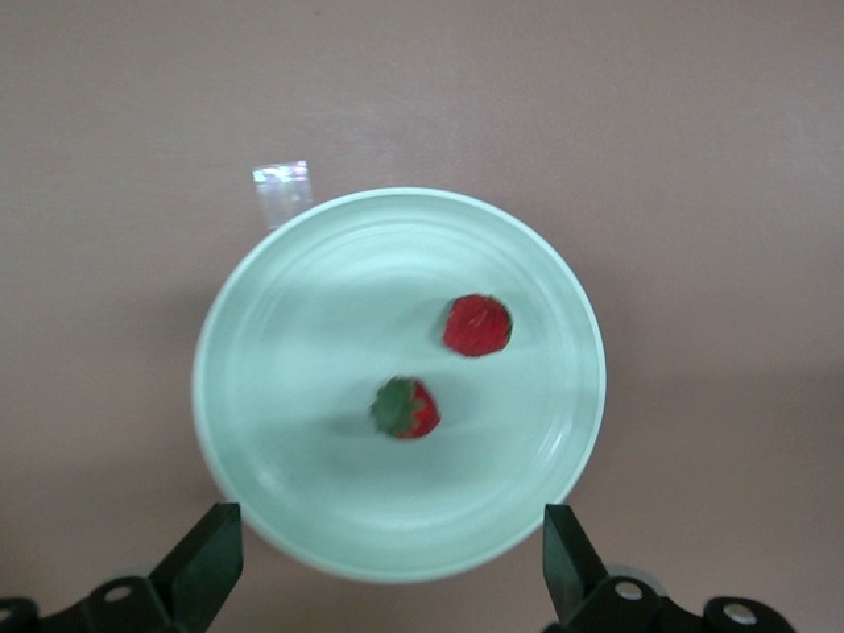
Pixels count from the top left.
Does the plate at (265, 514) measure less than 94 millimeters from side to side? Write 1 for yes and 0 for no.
0
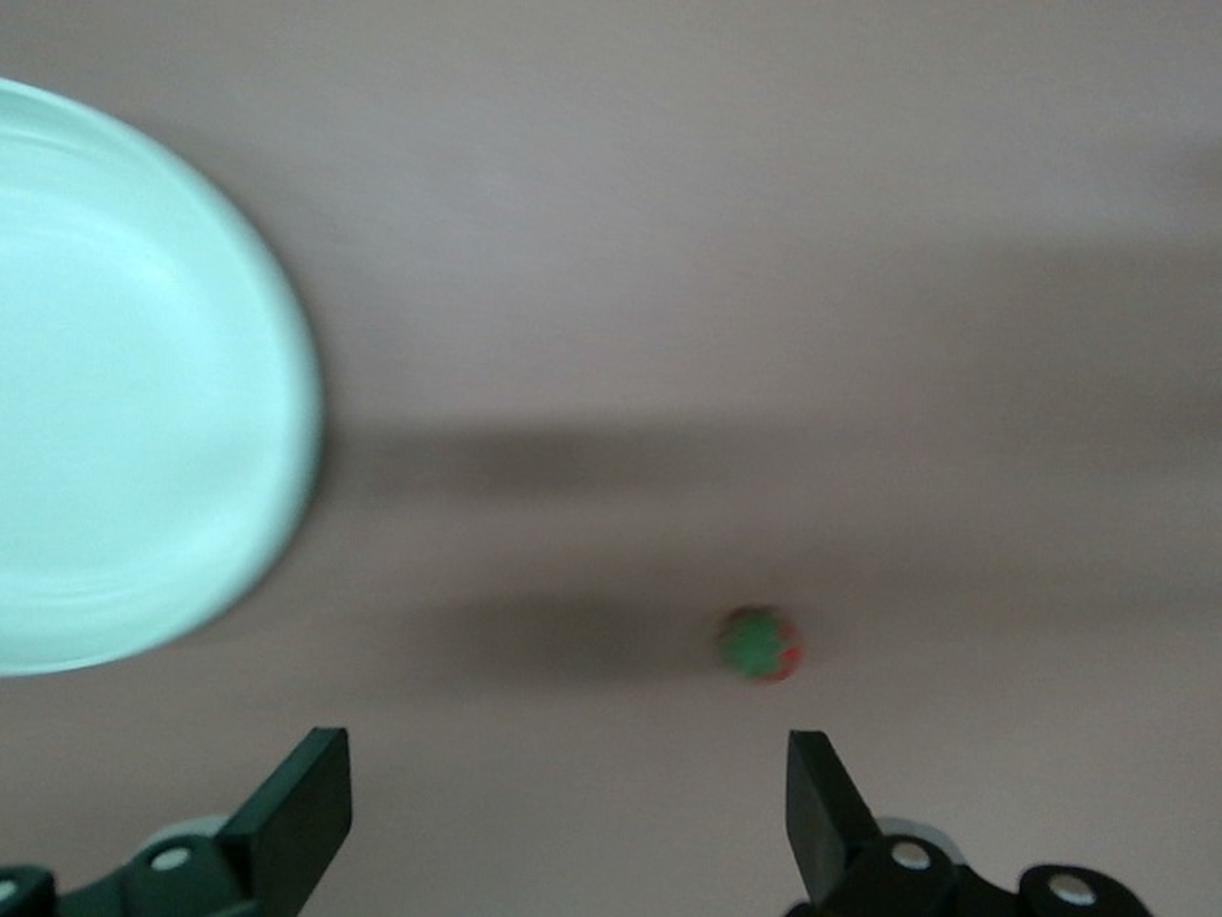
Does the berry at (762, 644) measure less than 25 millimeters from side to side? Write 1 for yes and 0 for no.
0
